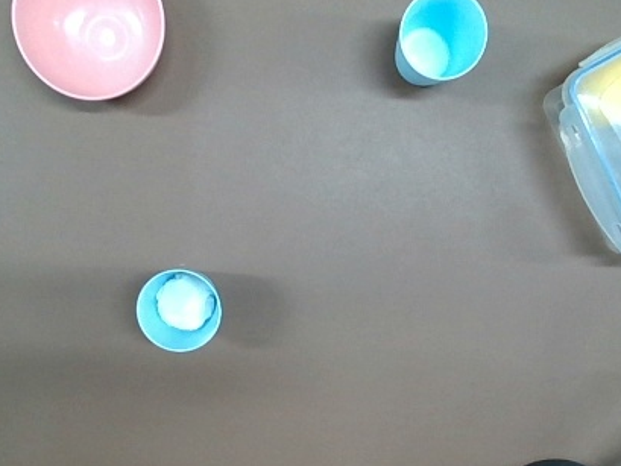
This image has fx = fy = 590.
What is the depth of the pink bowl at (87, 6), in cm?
51.6
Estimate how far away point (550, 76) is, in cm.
58.8
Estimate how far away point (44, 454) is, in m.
0.640
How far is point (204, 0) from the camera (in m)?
0.564
